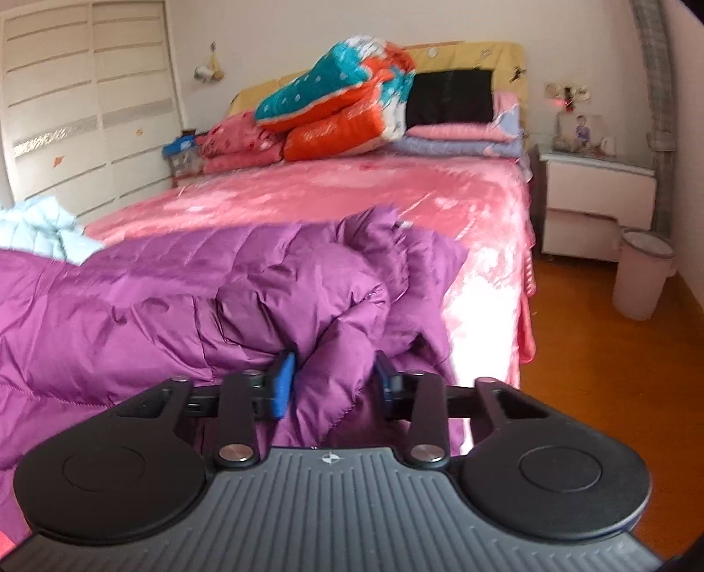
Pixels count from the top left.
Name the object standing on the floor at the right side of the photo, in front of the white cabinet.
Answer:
A waste bin
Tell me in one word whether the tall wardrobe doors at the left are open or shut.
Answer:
Shut
What's the depth of the surface at (x=273, y=35) in this frame? I need it in metres. Round it.
Answer:
1.64 metres.
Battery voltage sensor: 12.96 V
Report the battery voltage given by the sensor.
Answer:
The battery voltage is 12.96 V.
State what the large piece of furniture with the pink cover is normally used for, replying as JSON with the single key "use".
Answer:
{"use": "sleeping"}
